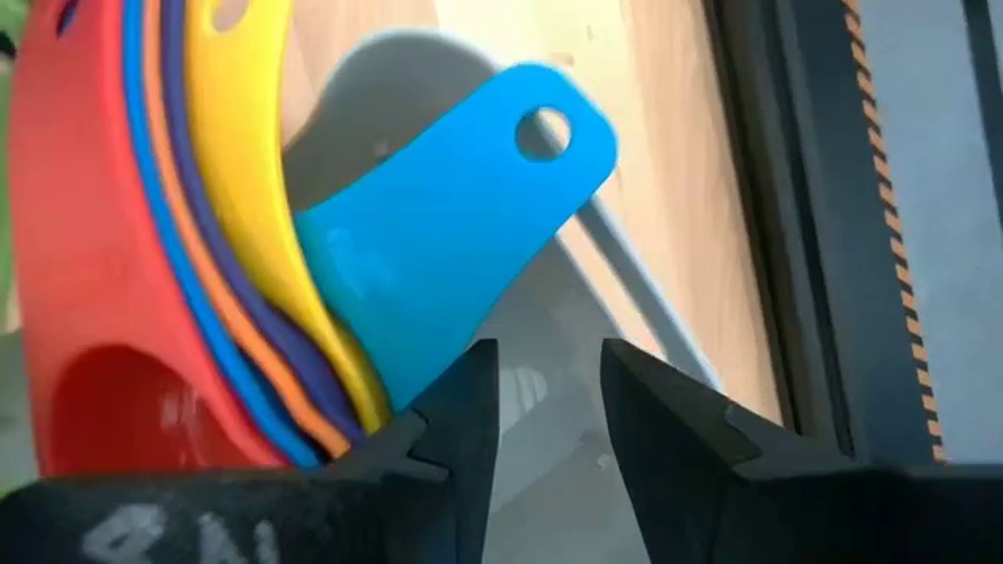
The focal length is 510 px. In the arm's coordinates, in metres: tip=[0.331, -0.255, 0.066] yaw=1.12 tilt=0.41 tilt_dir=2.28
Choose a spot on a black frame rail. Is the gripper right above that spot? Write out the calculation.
Black frame rail: pixel (851, 370)
Where the gripper would land: (491, 334)
Error right in the picture ≈ 0.131 m
Error up in the picture ≈ -0.013 m
Picture right, in the arm's axes = (cos(yaw), sin(yaw)) = (cos(1.12), sin(1.12)) = (0.436, 0.900)
Picture up, in the arm's axes = (-sin(yaw), cos(yaw)) = (-0.900, 0.436)
Move = error right × picture right + error up × picture up = 0.131 × (0.436, 0.900) + (-0.013) × (-0.900, 0.436) = (0.069, 0.112) m
Target = tip + move = (0.331, -0.255) + (0.069, 0.112) = (0.400, -0.143) m
Length of the move = √(0.069² + 0.112²) = 0.132 m
Lined up (within 0.02 m)? 0.132 ≥ 0.02, so no
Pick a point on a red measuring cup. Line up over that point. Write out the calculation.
Red measuring cup: pixel (137, 409)
Where the gripper would land: (491, 334)
Error right in the picture ≈ -0.082 m
Error up in the picture ≈ -0.007 m
Picture right, in the arm's axes = (cos(yaw), sin(yaw)) = (cos(1.12), sin(1.12)) = (0.436, 0.900)
Picture up, in the arm's axes = (-sin(yaw), cos(yaw)) = (-0.900, 0.436)
Move = error right × picture right + error up × picture up = -0.082 × (0.436, 0.900) + (-0.007) × (-0.900, 0.436) = (-0.029, -0.077) m
Target = tip + move = (0.331, -0.255) + (-0.029, -0.077) = (0.302, -0.332) m
Length of the move = √((-0.029)² + (-0.077)²) = 0.082 m
Lined up to begin with (within 0.02 m)? 0.082 ≥ 0.02, so no
